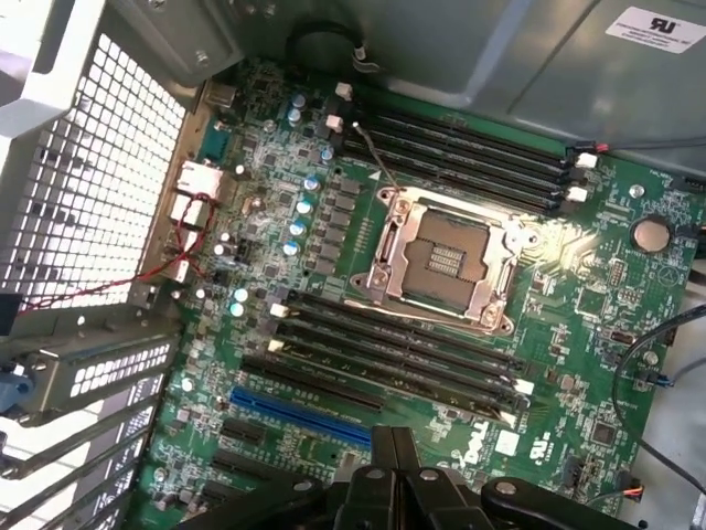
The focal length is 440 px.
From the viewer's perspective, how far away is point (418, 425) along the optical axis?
0.26 metres

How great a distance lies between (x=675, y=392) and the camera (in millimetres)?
266

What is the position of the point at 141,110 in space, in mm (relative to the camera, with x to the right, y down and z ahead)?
(-98, -74, 201)

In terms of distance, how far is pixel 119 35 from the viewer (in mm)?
172

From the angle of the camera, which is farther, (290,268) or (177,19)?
(290,268)

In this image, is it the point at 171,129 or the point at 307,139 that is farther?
the point at 307,139

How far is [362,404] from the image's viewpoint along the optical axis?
0.26m

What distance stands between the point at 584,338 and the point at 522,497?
0.642 feet

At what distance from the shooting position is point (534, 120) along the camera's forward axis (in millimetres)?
255

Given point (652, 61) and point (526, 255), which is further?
point (526, 255)

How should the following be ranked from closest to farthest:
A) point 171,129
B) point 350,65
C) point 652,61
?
1. point 652,61
2. point 171,129
3. point 350,65

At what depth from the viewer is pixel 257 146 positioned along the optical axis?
0.28 meters

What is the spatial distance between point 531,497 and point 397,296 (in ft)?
0.56

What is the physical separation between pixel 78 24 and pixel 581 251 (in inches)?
10.58

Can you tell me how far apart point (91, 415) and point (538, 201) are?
26.6cm

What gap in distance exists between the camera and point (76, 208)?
178 millimetres

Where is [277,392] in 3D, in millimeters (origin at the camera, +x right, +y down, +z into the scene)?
(-46, 76, 269)

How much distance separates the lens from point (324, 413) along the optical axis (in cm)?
26.7

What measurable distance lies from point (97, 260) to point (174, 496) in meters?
0.16

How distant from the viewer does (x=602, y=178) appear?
0.868 ft

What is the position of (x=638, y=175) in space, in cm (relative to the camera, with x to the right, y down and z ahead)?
(17.6, -5.8, 26.4)

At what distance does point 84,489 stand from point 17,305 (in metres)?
0.12

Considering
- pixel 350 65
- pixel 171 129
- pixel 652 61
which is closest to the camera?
pixel 652 61
